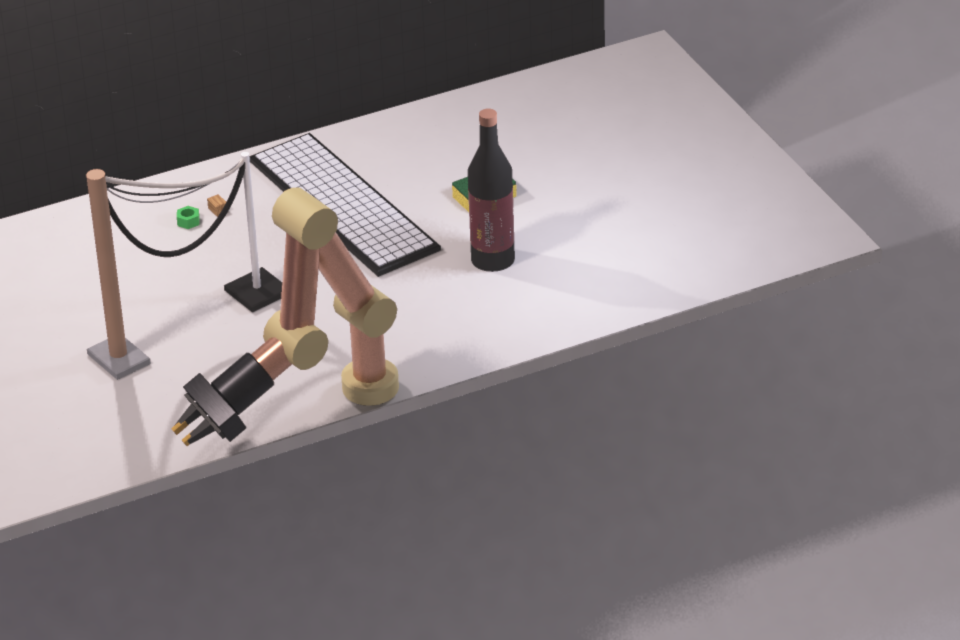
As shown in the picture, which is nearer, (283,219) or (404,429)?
(283,219)

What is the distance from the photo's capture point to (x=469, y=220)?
543.1 cm

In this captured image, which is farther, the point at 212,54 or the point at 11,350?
the point at 212,54

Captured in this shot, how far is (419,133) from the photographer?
579.9 cm

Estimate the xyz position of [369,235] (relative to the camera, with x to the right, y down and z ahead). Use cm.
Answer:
(-19.2, -14.7, 552.2)

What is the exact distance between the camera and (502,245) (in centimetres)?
542.7

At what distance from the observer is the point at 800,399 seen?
20.204 feet

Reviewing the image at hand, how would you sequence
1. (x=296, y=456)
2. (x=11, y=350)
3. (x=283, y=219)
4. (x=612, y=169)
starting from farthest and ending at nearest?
1. (x=296, y=456)
2. (x=612, y=169)
3. (x=11, y=350)
4. (x=283, y=219)

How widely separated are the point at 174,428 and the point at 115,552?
0.960 metres

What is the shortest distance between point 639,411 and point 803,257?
0.780 meters

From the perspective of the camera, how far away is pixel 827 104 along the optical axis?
22.867ft

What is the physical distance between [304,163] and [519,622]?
2.981ft

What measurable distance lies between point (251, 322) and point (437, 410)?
0.875 meters

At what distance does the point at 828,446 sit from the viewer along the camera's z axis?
6.043 meters

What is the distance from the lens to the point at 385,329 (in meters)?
5.104

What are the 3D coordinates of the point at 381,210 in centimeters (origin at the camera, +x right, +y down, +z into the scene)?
(-17.3, -19.2, 558.1)

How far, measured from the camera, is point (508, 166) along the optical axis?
535.8 cm
